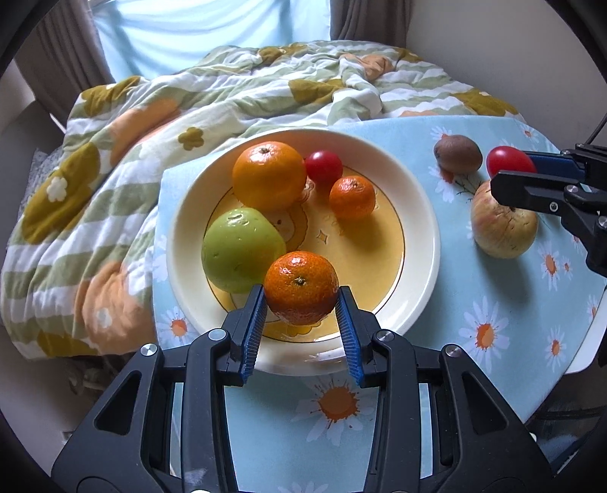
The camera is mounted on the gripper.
The tomato at (323, 165) — depth?
[a] 11 cm
[b] 19 cm
[c] 7 cm
[d] 32 cm
Answer: b
Is the mandarin at (300, 283)'s width bigger than 6 cm?
[a] No
[b] Yes
Answer: a
Find the distance between the green apple and the camera.
[a] 20 cm
[b] 13 cm
[c] 8 cm
Answer: b
Which is more close to camera, the cream plate or the mandarin at (300, 283)?
[a] the cream plate
[b] the mandarin
Answer: b
